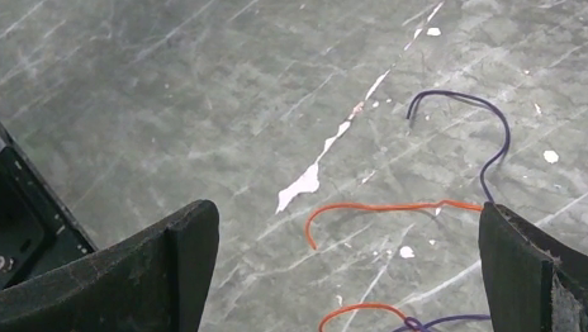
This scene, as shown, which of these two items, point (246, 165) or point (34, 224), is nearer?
point (246, 165)

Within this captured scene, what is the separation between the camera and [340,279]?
0.317 metres

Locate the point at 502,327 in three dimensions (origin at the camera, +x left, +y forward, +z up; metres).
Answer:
(-0.046, 0.118, -0.036)

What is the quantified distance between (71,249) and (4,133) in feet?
0.508

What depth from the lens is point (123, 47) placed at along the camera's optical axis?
18.70 inches

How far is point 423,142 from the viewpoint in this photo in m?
0.321

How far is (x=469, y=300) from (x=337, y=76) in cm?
16.8

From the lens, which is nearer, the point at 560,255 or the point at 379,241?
the point at 560,255

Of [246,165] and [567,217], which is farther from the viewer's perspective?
[246,165]

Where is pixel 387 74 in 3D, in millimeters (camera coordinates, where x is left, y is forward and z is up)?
(-61, 348, 59)

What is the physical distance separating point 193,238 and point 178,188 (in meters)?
0.269

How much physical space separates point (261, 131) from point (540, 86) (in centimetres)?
18.2

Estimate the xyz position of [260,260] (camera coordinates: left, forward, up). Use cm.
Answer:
(1.9, 34.6, -5.8)

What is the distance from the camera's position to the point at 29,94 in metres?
0.511

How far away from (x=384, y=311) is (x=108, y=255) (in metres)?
0.217

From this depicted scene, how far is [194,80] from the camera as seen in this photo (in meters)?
0.425

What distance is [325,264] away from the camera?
325 millimetres

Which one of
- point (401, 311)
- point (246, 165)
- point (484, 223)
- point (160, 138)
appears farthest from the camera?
point (160, 138)

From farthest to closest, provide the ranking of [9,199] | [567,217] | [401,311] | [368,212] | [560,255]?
[9,199] → [368,212] → [401,311] → [567,217] → [560,255]

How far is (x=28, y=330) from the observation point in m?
0.073

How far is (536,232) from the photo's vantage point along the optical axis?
0.109m

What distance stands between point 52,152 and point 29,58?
114mm

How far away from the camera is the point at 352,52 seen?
36.6 centimetres
